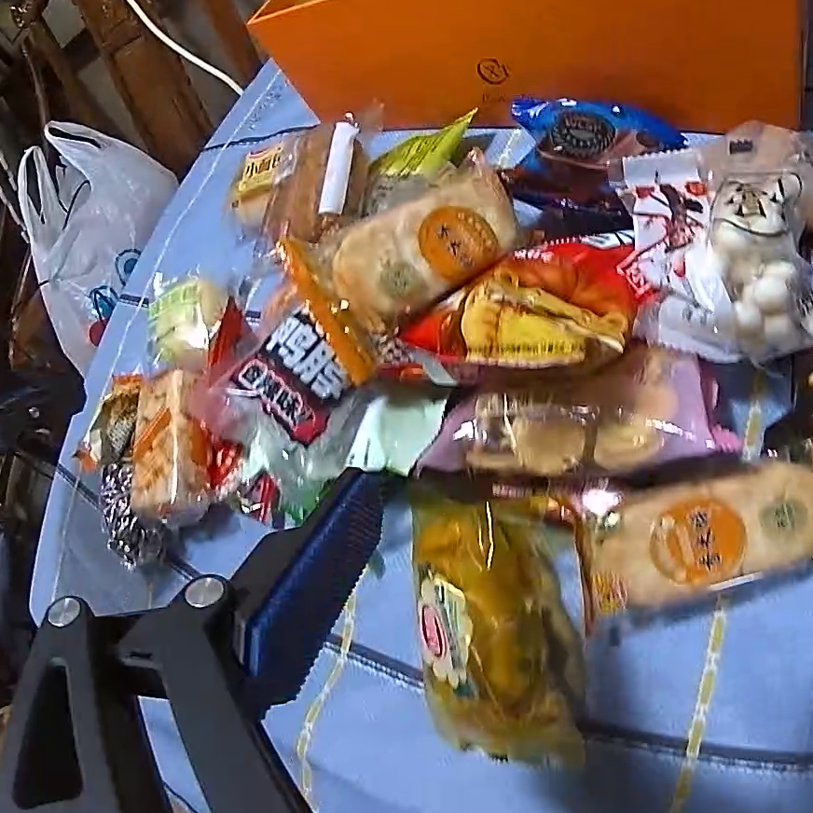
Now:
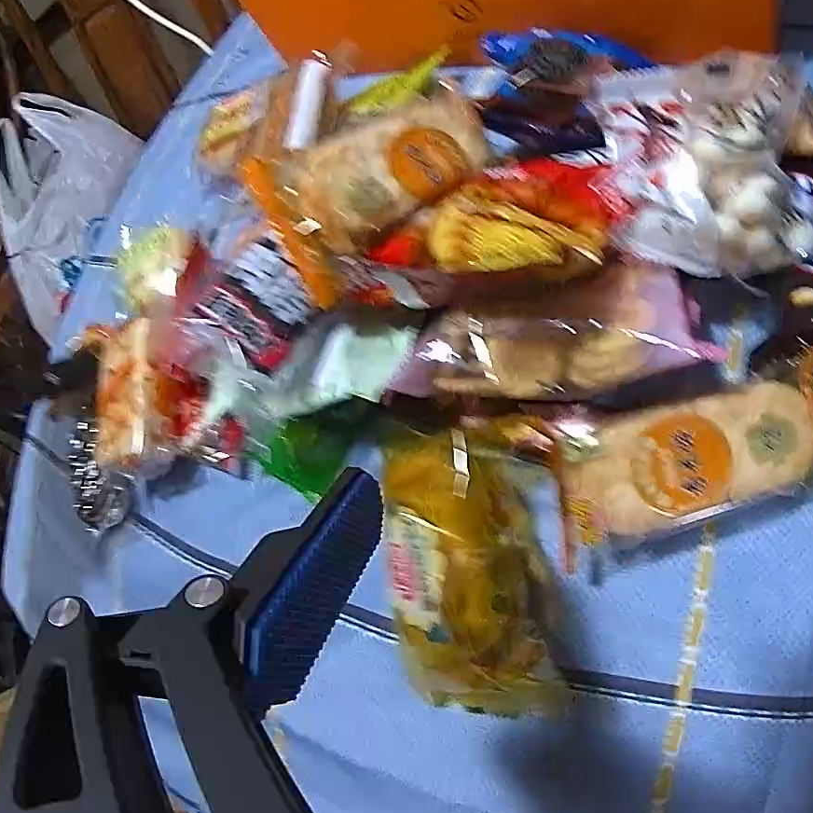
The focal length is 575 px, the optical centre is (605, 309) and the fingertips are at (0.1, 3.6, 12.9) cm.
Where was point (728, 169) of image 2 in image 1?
[748, 256]
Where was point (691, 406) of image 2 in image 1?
[708, 487]
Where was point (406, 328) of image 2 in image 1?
[438, 400]
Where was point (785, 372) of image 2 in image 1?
[799, 454]
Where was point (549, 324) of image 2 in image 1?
[574, 410]
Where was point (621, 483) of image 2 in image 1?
[641, 559]
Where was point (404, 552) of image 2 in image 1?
[433, 613]
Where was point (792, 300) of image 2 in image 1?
[809, 381]
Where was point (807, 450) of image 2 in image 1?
out of view
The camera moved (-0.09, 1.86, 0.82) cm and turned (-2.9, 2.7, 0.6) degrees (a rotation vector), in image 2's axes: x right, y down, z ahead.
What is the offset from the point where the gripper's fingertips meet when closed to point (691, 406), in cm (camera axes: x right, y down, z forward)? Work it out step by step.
Match in image 1: (708, 487)
Lens distortion: too large to triangulate
Depth by eye ~ 17.8 cm
Right of the camera = (x - centre x) * depth / focal length = (691 - 605) * 17.8 / 575 = 2.7 cm
Down from the camera = (y - centre y) * depth / focal length = (406 - 309) * 17.8 / 575 = 3.0 cm
From the fingertips = (right, down, depth) - fingertips = (2.7, 3.0, 17.8) - (0.1, 3.6, 12.9) = (2.6, -0.6, 4.9) cm
Between the fingers? no
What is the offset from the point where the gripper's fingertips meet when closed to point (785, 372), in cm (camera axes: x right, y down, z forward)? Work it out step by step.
Match in image 1: (799, 454)
Lens distortion: too large to triangulate
Depth by eye ~ 19.1 cm
Right of the camera ~ 6.2 cm
Down from the camera ~ 2.2 cm
From the fingertips = (right, down, depth) - fingertips = (6.2, 2.2, 19.1) - (0.1, 3.6, 12.9) = (6.1, -1.4, 6.2) cm
Between the fingers? no
